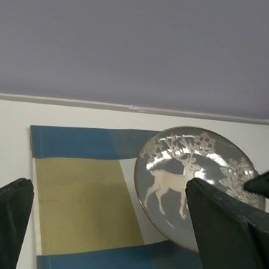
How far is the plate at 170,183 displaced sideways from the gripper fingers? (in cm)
8.3 cm right
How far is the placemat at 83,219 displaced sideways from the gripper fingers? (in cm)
5.8 cm left
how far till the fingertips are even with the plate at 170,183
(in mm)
about 156 mm
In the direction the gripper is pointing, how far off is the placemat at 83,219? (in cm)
about 13.3 cm
